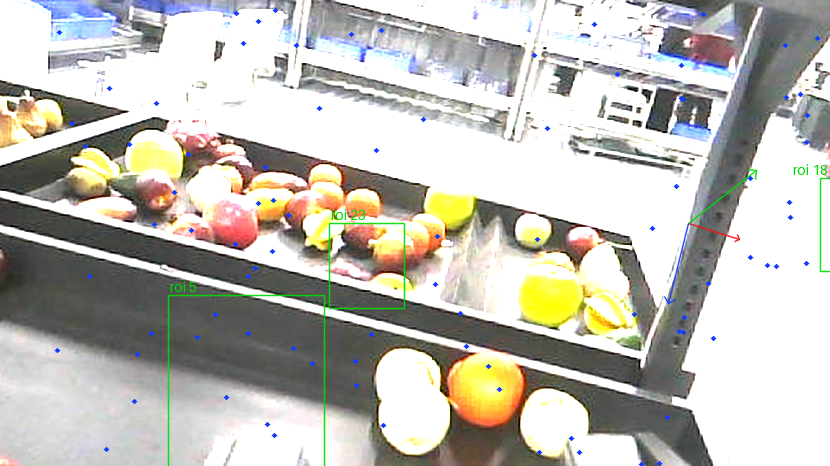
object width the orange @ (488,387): 3.7 in.
